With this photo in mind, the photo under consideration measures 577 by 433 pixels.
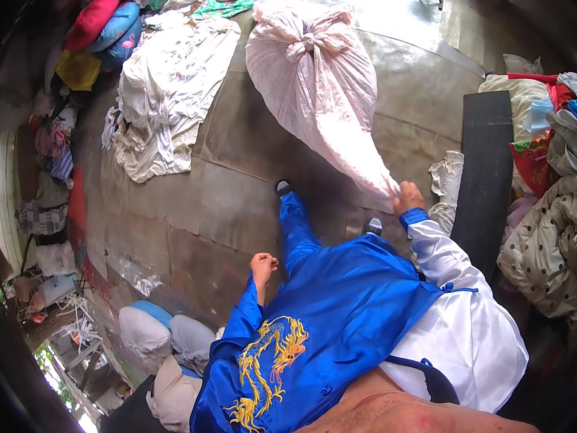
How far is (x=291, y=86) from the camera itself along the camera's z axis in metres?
1.002

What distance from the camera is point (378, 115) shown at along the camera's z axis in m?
1.223

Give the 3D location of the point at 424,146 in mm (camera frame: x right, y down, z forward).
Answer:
(847, -431, 1145)

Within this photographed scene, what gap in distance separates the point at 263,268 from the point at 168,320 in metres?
1.898

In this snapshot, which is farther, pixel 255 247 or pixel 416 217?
pixel 255 247

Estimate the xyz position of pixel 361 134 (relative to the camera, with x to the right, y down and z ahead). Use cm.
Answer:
(32.5, -36.8, 91.5)

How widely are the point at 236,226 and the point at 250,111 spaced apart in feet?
2.626

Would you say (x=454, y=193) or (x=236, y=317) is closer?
(x=236, y=317)

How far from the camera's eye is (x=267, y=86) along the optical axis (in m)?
1.064

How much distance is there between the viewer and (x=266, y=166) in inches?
55.62

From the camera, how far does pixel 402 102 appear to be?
1.136 meters

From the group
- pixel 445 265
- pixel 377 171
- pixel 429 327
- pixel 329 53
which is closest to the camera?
pixel 429 327

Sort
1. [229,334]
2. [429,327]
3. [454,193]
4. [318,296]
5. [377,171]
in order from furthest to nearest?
1. [454,193]
2. [377,171]
3. [229,334]
4. [318,296]
5. [429,327]

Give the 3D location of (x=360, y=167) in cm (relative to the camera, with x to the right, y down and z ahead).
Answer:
(25.0, -17.0, 72.9)

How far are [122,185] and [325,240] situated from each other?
1.929 meters

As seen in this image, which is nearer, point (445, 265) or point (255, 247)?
point (445, 265)

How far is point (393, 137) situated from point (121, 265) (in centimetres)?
290.3

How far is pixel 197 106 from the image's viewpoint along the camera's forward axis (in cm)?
138.9

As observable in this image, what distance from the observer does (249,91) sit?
50.74 inches

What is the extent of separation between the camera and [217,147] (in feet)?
4.835

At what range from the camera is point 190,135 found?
1.466 meters

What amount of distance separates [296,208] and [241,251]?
602 mm

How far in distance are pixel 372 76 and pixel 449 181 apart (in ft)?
2.532
